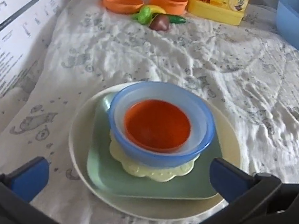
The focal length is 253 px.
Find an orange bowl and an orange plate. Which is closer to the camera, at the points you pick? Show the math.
Orange bowl: pixel (156, 125), depth ≈ 24.4 cm
Orange plate: pixel (121, 2), depth ≈ 55.4 cm
Comparison: 24.4 < 55.4
Closer to the camera: orange bowl
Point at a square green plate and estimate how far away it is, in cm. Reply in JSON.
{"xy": [111, 172], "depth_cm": 23.5}
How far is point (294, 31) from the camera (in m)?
0.534
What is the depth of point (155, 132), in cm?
23.8
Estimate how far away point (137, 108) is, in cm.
24.8
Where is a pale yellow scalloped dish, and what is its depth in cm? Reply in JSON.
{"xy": [159, 172], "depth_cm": 23.0}
